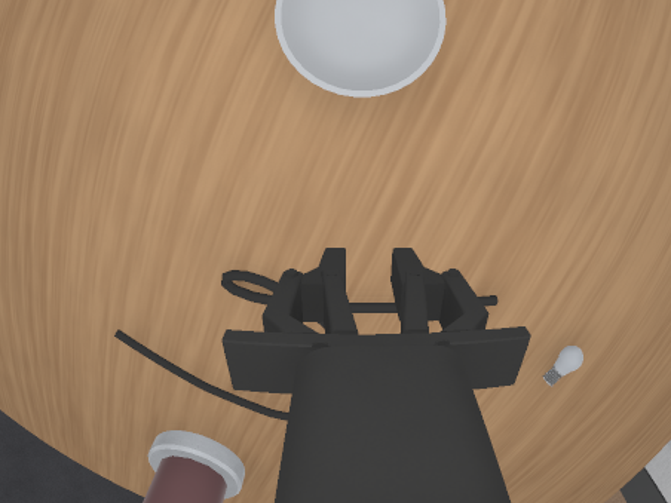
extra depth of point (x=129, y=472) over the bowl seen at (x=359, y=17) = 16.6 cm
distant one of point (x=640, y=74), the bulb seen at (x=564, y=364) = the bulb seen at (x=564, y=364)
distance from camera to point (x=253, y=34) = 16.4 cm
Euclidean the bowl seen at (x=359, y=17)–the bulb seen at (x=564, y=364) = 26.2 cm
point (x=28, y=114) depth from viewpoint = 17.9 cm
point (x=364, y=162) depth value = 19.0 cm
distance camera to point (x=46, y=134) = 18.4 cm
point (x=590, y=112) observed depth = 17.3 cm
